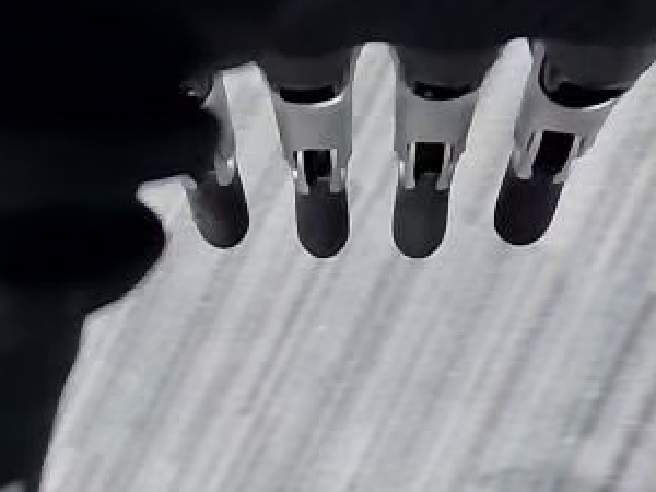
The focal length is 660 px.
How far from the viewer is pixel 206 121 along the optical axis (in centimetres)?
6.8

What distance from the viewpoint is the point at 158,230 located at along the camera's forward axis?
0.218 ft

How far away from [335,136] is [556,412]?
0.482 metres

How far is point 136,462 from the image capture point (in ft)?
2.133

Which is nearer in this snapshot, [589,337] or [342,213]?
[342,213]

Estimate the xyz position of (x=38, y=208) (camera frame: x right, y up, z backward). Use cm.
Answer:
(-2.5, 0.3, -5.7)

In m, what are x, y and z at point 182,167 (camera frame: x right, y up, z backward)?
(-0.015, 0.008, -0.067)

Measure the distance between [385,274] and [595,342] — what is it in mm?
197

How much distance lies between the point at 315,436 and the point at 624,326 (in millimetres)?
290

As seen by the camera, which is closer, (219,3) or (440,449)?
(219,3)

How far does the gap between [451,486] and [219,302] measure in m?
0.294

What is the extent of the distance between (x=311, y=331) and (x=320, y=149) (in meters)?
0.498

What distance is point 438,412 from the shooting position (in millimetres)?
589

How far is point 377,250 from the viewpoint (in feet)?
2.145

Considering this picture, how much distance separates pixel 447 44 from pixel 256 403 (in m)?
0.580

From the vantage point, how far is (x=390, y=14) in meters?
0.087

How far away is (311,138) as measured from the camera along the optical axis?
0.155 metres

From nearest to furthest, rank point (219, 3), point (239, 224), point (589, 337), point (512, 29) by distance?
point (219, 3) < point (512, 29) < point (239, 224) < point (589, 337)

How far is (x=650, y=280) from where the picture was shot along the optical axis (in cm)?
58.1

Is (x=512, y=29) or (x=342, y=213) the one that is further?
(x=342, y=213)

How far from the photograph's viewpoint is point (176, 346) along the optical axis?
0.679m

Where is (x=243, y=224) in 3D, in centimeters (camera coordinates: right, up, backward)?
(-2.2, 0.5, -17.2)

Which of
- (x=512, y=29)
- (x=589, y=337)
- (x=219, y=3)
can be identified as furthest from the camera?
(x=589, y=337)
